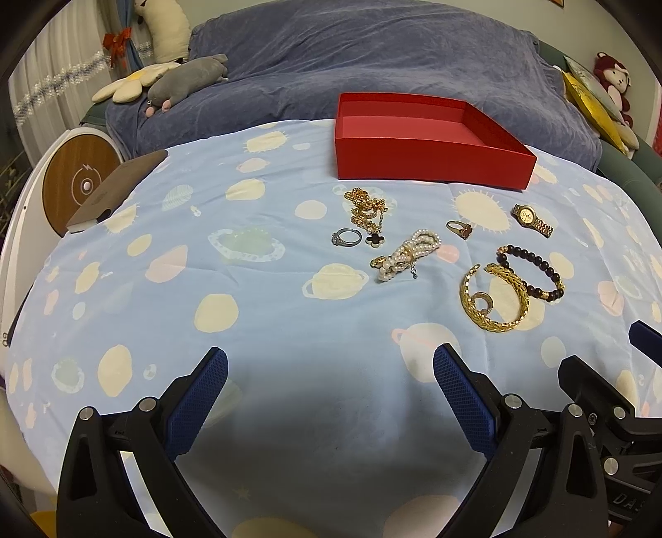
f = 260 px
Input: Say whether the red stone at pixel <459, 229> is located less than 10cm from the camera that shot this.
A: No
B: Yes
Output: A
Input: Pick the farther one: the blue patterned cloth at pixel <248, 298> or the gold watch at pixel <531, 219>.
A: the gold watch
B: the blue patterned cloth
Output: A
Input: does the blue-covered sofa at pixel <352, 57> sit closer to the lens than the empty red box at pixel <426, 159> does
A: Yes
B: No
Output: B
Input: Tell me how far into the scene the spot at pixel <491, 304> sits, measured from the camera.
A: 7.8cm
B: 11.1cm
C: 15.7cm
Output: C
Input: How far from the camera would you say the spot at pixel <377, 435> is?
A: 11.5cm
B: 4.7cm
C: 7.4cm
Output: A
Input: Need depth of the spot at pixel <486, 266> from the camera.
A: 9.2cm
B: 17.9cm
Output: B
